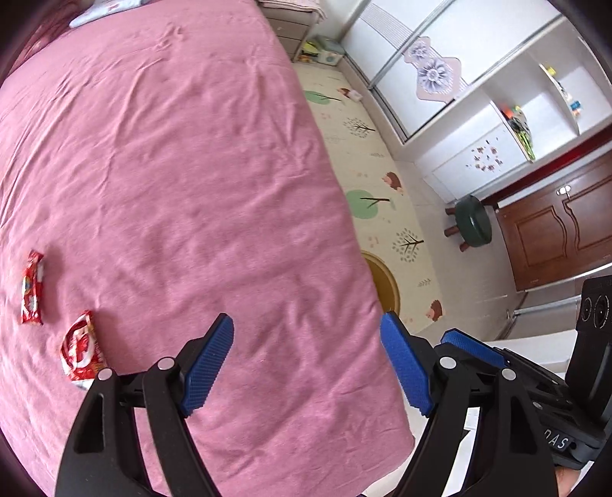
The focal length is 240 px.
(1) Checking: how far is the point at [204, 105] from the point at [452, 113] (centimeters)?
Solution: 120.9 centimeters
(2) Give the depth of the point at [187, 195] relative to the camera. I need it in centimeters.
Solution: 27.4 centimeters
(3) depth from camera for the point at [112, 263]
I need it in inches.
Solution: 8.4 inches
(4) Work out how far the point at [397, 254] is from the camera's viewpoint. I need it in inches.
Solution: 42.9 inches
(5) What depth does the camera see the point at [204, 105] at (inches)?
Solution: 12.5 inches
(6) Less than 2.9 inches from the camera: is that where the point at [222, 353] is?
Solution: no
